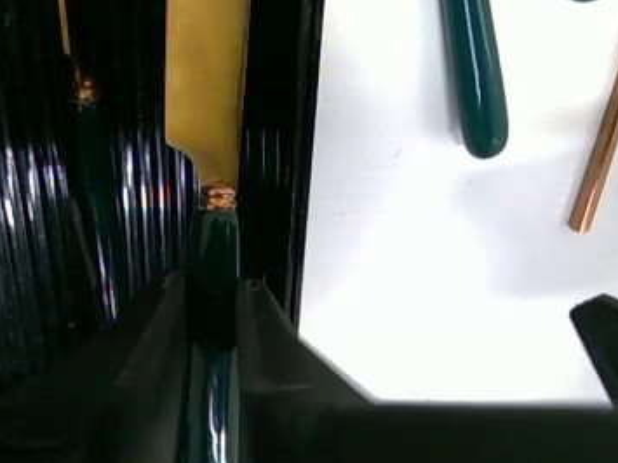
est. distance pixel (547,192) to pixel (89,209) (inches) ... 8
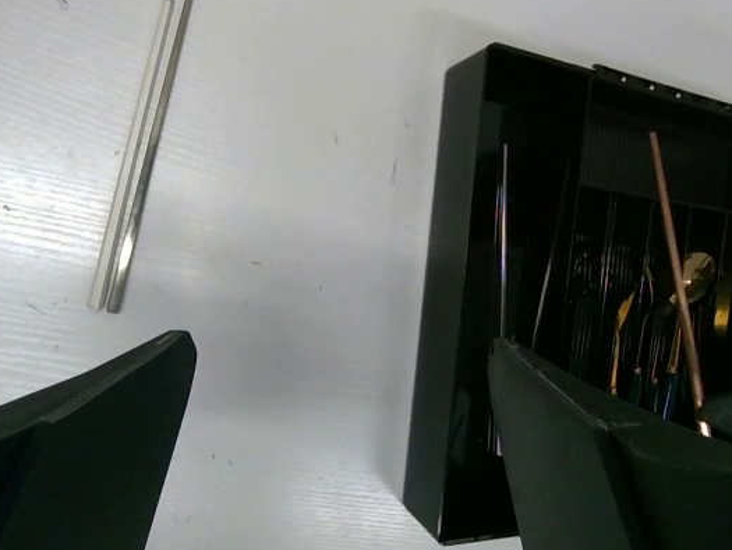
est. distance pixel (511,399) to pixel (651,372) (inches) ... 15
